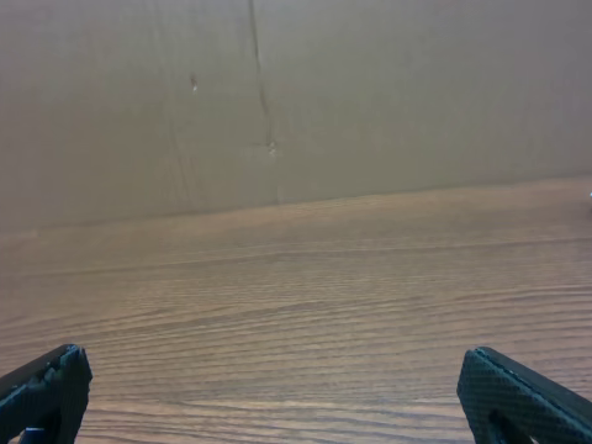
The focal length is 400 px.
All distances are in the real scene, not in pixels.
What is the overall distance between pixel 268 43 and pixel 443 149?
29.8 cm

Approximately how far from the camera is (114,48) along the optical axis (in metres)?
0.569

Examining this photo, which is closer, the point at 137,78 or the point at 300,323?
the point at 300,323

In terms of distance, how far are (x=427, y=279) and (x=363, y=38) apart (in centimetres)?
33.8

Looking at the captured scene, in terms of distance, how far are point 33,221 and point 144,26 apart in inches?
16.15

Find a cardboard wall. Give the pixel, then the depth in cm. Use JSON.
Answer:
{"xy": [254, 99], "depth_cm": 59.0}

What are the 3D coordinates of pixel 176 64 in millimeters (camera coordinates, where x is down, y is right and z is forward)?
(-230, -174, 574)

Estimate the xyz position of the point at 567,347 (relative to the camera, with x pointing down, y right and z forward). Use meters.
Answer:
(0.097, 0.211, 0.321)

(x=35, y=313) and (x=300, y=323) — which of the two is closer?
(x=300, y=323)

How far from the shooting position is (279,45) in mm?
558

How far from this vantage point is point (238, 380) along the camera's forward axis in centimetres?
33.1

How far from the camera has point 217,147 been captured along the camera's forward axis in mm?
623

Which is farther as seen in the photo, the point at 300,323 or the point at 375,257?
the point at 375,257

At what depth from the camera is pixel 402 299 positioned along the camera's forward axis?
1.313 ft

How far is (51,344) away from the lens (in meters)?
0.404

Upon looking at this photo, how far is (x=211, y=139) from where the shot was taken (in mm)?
619

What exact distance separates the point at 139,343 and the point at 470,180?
1.685ft

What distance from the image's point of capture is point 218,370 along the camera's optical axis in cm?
34.4
